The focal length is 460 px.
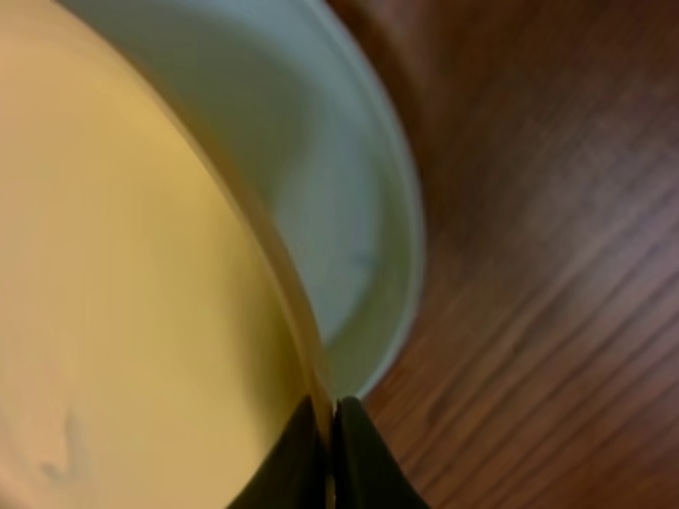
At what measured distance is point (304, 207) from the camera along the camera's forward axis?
141 mm

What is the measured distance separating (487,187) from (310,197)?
0.052 metres

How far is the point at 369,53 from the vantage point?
120 millimetres

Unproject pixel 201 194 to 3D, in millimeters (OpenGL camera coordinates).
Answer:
(-29, 13, -95)

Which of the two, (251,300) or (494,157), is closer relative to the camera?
(251,300)

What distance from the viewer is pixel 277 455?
6.7 cm

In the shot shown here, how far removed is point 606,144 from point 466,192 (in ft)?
0.125

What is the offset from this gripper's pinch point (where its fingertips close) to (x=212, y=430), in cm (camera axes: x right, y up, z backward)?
(-2.9, -1.0, -1.9)

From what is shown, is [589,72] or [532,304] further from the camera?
[532,304]

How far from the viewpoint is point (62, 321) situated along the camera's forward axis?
0.401 ft

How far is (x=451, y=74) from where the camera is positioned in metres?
0.120

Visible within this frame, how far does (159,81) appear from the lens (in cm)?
12.8

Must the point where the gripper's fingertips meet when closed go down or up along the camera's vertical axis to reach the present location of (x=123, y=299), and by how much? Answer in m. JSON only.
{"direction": "up", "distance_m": 0.023}

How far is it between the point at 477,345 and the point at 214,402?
0.092m

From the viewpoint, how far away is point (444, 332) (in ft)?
0.522

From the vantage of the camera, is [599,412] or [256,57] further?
[599,412]

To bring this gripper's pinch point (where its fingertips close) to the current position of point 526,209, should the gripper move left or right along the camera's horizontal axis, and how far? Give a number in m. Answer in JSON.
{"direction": "right", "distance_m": 0.057}

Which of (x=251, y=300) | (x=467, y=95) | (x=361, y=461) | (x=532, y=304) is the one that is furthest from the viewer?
(x=532, y=304)

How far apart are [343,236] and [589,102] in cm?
7.6

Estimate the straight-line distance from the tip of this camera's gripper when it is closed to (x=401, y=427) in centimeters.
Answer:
9.9

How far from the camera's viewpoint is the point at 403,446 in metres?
0.188

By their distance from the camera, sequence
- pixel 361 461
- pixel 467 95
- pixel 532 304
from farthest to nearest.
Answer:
pixel 532 304, pixel 467 95, pixel 361 461

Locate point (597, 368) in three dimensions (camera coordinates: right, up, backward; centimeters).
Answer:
(8.8, -3.9, -15.7)

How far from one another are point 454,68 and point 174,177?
0.076m

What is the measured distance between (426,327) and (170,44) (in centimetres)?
11.8

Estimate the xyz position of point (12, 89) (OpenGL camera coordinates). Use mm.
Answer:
(-75, 38, -102)

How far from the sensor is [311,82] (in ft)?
0.406
